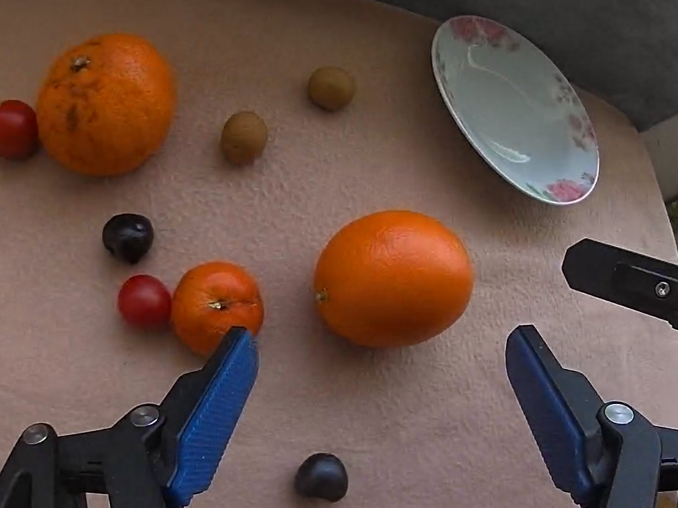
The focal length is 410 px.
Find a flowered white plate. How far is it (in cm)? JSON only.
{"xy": [505, 96], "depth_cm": 33.1}
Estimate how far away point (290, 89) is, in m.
0.239
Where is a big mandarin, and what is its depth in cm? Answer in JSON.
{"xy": [393, 278], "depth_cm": 16.5}
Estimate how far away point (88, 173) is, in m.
0.153
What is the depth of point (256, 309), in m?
0.163
